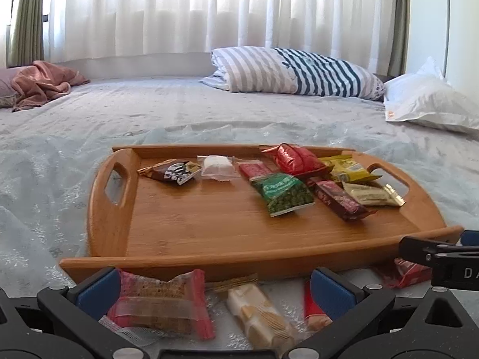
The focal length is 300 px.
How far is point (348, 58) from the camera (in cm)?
164.5
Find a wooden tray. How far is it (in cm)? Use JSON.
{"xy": [101, 220], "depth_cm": 22.7}
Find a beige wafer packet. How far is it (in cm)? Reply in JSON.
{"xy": [258, 315], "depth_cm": 16.8}
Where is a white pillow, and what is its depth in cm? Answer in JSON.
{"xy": [435, 103], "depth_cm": 85.1}
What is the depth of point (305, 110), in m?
0.922
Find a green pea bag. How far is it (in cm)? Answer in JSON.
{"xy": [285, 193], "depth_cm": 28.7}
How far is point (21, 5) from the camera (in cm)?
108.1
